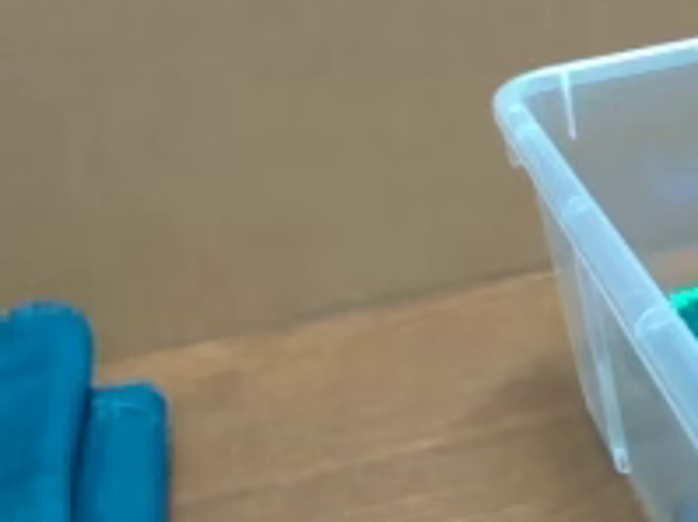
Operator: Distance of pixel <657, 166> relative to pixel <415, 345>?
A: 1.9 inches B: 3.5 inches C: 6.4 inches D: 1.0 inches
Robot: C
Operator: How far apart, point to point, are pixel <405, 236> and pixel <334, 292>?
A: 1.9 inches B: 3.8 inches
Robot: A
Operator: Check whether pixel <268, 113> lies at a greater depth than pixel <657, 166>.
A: Yes B: No
Robot: A
Operator: How far off is pixel <257, 138> from whoever took this picture?
A: 23.4 inches B: 12.4 inches
Robot: A
Operator: How far back from the lens is pixel <19, 103>?
A: 109.8 inches B: 50.2 inches C: 22.9 inches D: 240.4 inches
Robot: C
Operator: What distance separates pixel <405, 236> from the camera?
A: 14.8 inches B: 24.3 inches C: 9.0 inches
Robot: B
